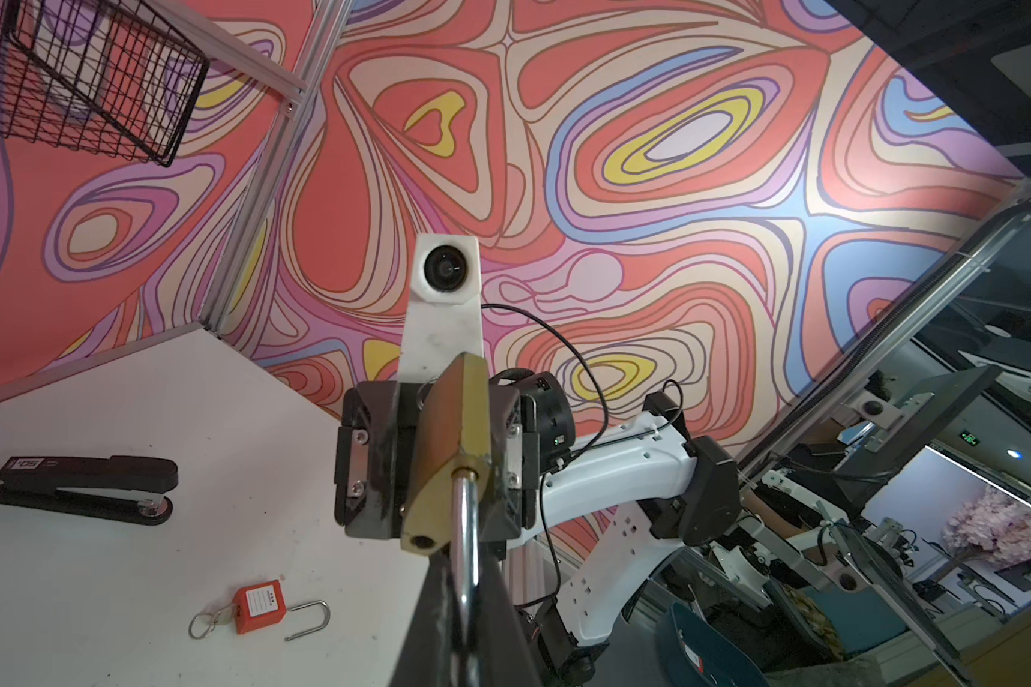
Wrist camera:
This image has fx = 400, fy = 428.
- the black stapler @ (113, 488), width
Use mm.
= 60
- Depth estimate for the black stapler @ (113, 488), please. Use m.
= 0.436
